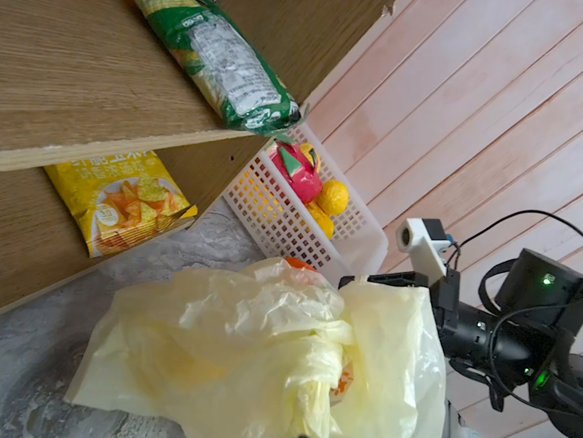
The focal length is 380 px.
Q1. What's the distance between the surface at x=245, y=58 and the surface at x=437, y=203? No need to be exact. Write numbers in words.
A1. Nineteen inches

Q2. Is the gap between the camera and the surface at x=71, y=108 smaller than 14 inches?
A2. Yes

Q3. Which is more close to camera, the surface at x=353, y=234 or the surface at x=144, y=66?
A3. The surface at x=144, y=66

